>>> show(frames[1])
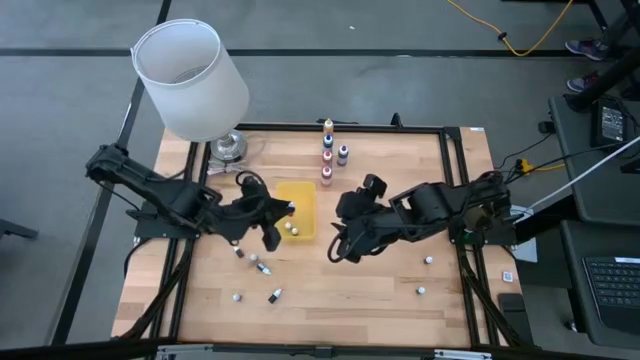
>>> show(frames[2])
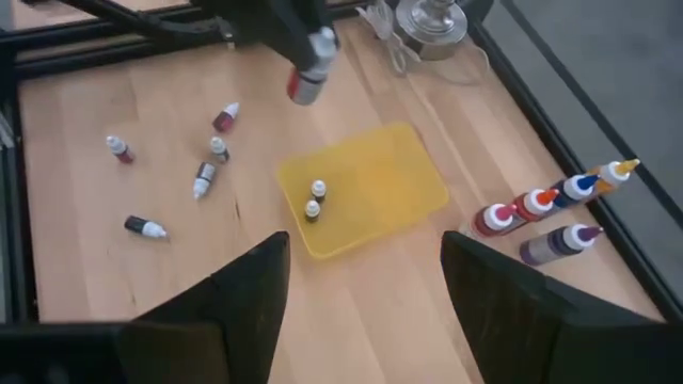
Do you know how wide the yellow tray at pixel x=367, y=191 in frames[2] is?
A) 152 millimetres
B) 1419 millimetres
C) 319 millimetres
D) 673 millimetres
A
